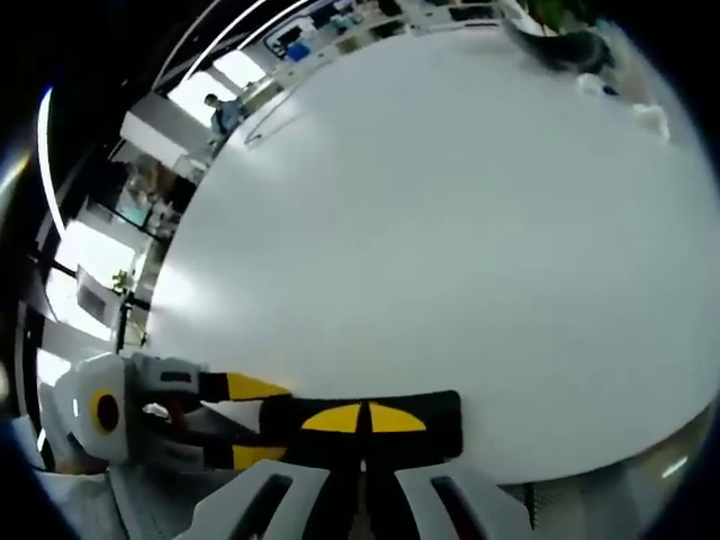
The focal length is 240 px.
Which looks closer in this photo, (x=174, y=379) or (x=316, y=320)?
(x=174, y=379)

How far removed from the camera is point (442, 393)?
0.111m

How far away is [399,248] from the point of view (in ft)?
0.539

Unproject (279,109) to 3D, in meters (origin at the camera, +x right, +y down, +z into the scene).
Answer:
(-0.256, -0.573, 0.554)

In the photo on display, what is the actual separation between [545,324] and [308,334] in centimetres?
16.1

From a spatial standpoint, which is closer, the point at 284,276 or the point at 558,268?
the point at 558,268

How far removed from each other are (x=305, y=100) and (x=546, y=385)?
693 millimetres

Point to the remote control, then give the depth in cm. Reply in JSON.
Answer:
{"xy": [441, 423], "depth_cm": 10.4}

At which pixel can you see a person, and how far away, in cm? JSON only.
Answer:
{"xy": [221, 109], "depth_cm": 167.9}

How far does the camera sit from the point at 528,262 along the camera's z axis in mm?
116

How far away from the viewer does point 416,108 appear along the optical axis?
0.711ft

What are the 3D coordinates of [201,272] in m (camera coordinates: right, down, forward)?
(-0.279, -0.034, 0.350)

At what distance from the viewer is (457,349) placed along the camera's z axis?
123 millimetres

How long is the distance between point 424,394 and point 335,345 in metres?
0.072

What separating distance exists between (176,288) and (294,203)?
0.399m

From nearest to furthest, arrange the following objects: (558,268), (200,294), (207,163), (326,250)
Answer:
(558,268)
(326,250)
(200,294)
(207,163)

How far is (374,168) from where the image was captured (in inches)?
8.24

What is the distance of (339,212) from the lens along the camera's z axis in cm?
21.0

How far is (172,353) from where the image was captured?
33.5 cm
